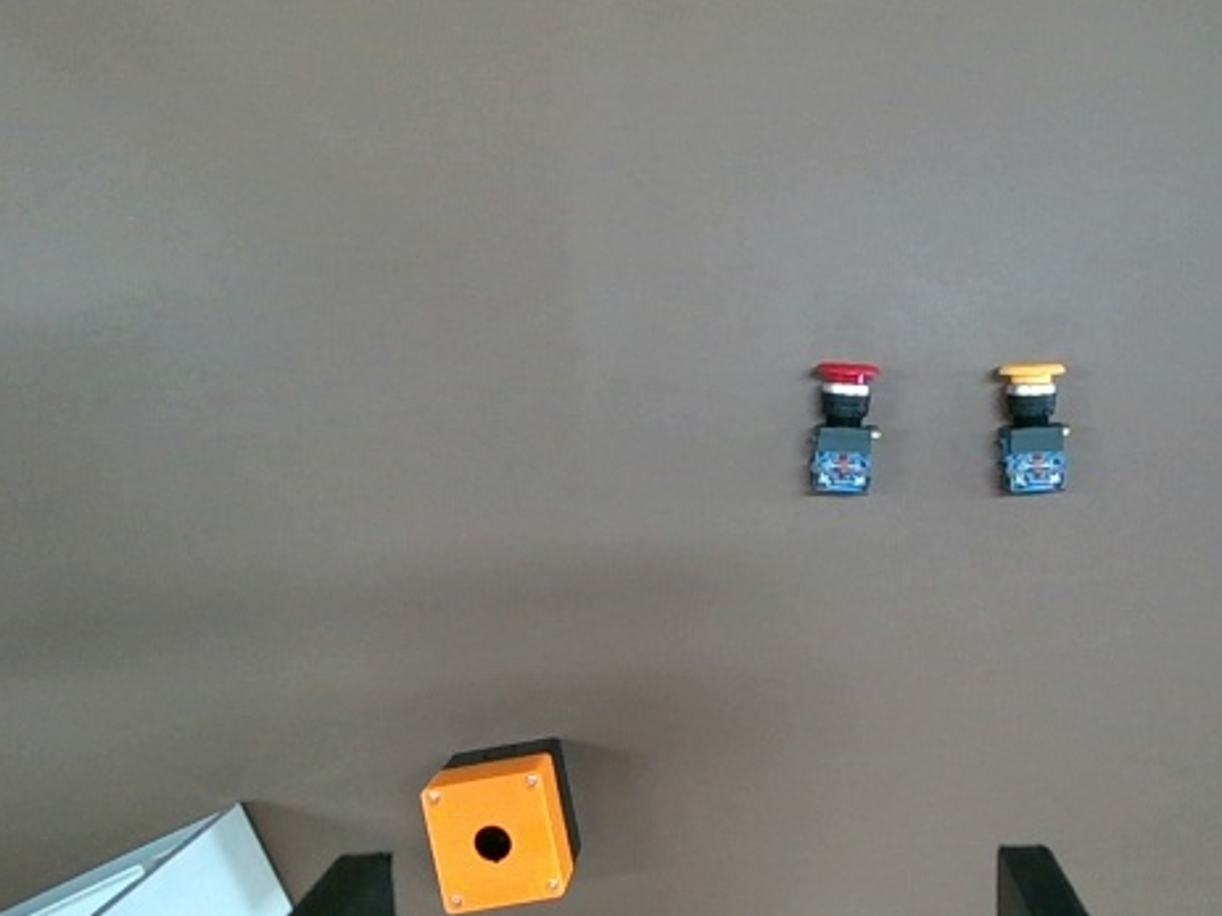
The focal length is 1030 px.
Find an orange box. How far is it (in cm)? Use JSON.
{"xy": [497, 809], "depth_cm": 58.9}
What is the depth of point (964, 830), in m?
0.654
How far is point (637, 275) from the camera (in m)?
0.621
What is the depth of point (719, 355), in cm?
62.6
